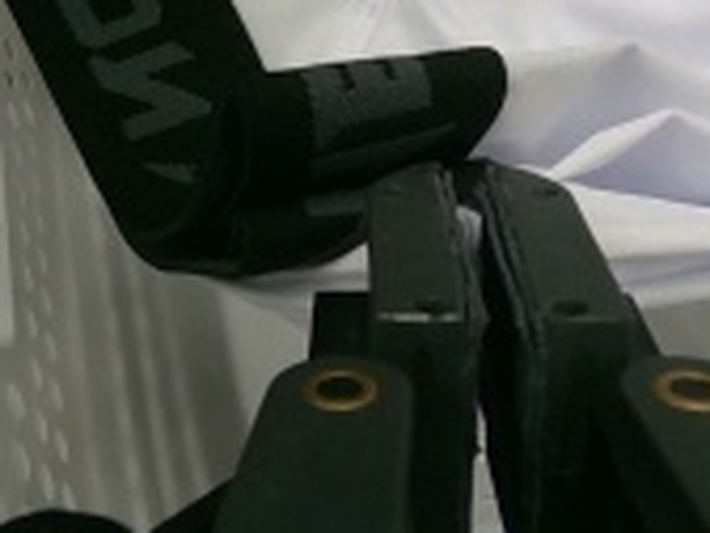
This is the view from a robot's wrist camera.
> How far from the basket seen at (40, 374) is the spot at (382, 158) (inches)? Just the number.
6.0
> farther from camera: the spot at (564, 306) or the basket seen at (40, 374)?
basket seen at (40, 374)
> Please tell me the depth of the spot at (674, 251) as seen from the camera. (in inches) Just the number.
5.5
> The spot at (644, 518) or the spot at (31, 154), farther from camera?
spot at (31, 154)
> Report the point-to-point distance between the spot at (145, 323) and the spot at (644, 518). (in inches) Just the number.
9.2
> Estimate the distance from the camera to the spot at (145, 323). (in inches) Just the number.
11.1
